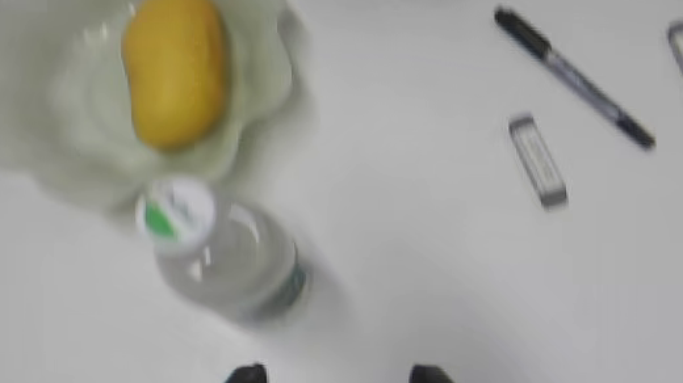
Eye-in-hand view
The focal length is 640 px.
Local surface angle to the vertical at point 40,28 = 30°
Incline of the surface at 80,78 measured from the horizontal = 9°
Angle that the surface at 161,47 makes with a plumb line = 82°
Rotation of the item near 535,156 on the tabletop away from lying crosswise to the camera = 70°
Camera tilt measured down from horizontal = 69°
